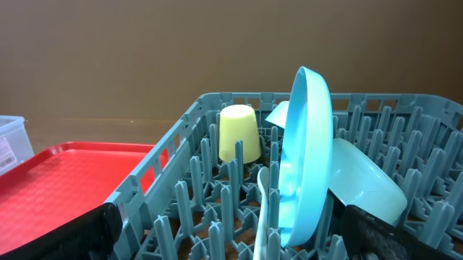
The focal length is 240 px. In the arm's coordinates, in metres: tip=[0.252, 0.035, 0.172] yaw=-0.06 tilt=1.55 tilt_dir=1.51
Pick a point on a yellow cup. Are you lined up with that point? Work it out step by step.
Yellow cup: pixel (239, 129)
Spot straight below the gripper: below the image
Error right in the image ≈ 0.010 m
Error up in the image ≈ 0.263 m
Image right, in the arm's axes = (cos(yaw), sin(yaw)) = (cos(-0.06), sin(-0.06)) = (0.998, -0.060)
Image up, in the arm's axes = (-sin(yaw), cos(yaw)) = (0.060, 0.998)
Move = error right · image right + error up · image up = 0.010 · (0.998, -0.060) + 0.263 · (0.060, 0.998) = (0.026, 0.262) m
Target = tip + move = (0.252, 0.035) + (0.026, 0.262) = (0.278, 0.297) m
Distance to move = √(0.026² + 0.262²) = 0.263 m
Lined up (within 0.02 m)? 0.263 ≥ 0.02, so no
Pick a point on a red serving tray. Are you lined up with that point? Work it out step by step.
Red serving tray: pixel (63, 183)
Spot straight below the gripper: below the image
Error right in the image ≈ -0.310 m
Error up in the image ≈ 0.265 m
Image right, in the arm's axes = (cos(yaw), sin(yaw)) = (cos(-0.06), sin(-0.06)) = (0.998, -0.060)
Image up, in the arm's axes = (-sin(yaw), cos(yaw)) = (0.060, 0.998)
Move = error right · image right + error up · image up = -0.310 · (0.998, -0.060) + 0.265 · (0.060, 0.998) = (-0.293, 0.283) m
Target = tip + move = (0.252, 0.035) + (-0.293, 0.283) = (-0.041, 0.318) m
Distance to move = √((-0.293)² + 0.283²) = 0.407 m
Lined up (within 0.02 m)? 0.407 ≥ 0.02, so no
